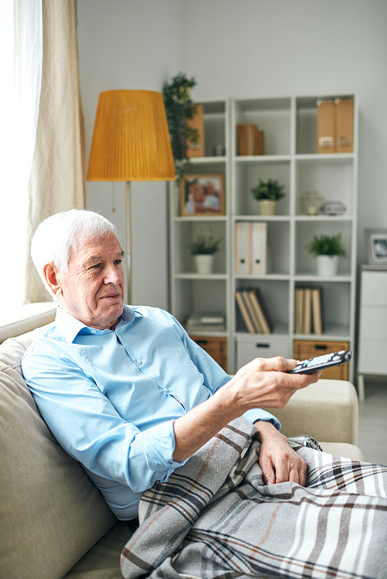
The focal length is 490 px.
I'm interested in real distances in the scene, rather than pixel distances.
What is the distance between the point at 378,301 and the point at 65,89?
218cm

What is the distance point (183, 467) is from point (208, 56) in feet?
10.3

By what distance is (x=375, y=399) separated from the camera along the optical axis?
314cm

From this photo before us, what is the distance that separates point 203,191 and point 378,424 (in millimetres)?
1774

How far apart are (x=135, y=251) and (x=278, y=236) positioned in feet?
4.01

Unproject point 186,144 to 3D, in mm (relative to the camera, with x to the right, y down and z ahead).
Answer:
(-47, -926, 3137)

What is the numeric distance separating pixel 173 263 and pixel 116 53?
1.31 metres

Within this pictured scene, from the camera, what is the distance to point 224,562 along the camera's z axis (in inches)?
34.7

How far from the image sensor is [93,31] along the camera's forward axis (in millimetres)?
2162

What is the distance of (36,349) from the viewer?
44.5 inches

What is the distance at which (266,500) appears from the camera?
1.02 meters

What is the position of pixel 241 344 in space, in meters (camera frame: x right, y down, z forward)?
(0.31, 0.36, 3.17)

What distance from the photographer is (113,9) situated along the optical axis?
234 cm

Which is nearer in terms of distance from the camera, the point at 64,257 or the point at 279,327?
the point at 64,257

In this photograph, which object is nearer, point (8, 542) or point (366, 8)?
point (8, 542)

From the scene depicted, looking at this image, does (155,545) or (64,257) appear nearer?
(155,545)

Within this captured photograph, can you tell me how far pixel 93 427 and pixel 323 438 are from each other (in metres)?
0.84

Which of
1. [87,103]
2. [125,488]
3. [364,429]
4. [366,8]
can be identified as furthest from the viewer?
[366,8]

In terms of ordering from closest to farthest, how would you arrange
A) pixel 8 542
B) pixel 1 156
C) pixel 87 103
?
pixel 8 542 < pixel 1 156 < pixel 87 103

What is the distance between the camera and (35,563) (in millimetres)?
870

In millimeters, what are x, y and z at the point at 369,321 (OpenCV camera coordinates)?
(1088, 201, 3027)

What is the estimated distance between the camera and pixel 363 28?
3.23m

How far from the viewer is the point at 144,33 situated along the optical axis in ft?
8.94
